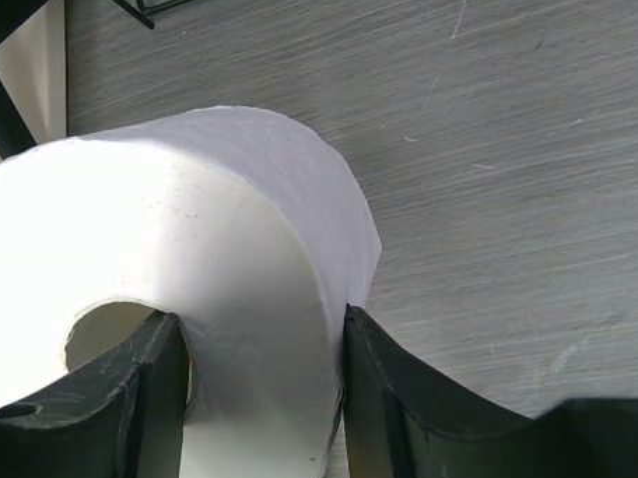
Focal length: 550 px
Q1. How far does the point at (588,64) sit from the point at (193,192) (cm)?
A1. 30.5 cm

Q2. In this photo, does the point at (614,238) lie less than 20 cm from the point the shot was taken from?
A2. No

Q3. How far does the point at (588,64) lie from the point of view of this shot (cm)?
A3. 33.8 cm

